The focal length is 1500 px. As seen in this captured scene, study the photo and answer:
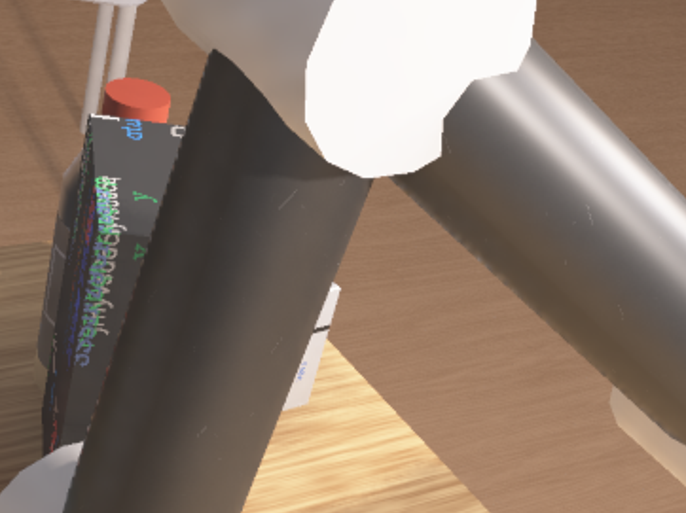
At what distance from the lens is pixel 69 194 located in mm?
687

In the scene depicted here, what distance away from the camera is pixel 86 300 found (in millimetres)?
584

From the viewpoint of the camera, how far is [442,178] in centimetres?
41.7

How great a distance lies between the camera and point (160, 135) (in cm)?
64.5

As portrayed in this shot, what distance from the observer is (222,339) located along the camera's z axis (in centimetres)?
42.8
